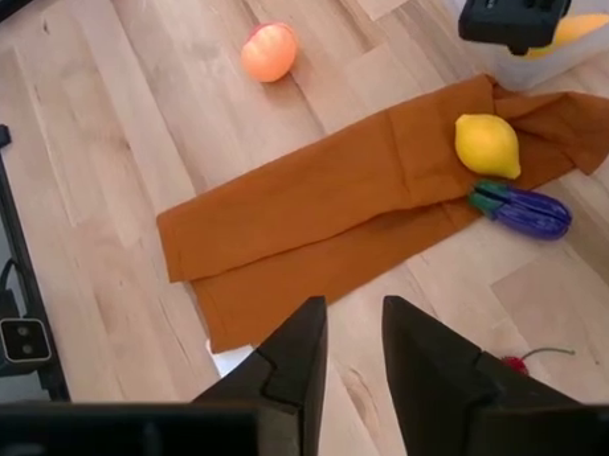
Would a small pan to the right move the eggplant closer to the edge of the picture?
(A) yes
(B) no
B
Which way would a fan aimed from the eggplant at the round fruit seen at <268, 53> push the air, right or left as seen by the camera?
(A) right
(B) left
B
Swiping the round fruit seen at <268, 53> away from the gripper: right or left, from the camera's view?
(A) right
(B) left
B
